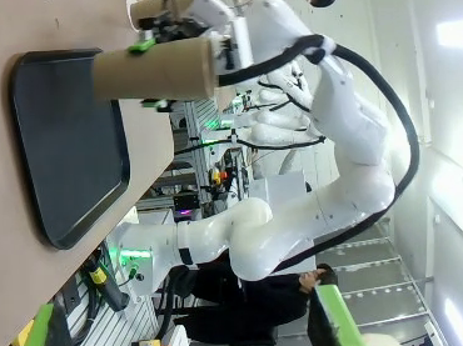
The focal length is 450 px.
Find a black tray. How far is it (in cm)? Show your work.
Location: (70, 134)
Opposite edges: (53, 52), (88, 227)
Size in pixels = √((88 - 53)² + (227 - 52)²) = 178 px
True size ≈ 26.1 cm
Distance from the camera = focal length · true size / size in pixels = 450 · 26.1 / 178 = 66.0 cm
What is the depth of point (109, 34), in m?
0.869
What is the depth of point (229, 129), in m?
2.872
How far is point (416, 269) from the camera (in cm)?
441.1
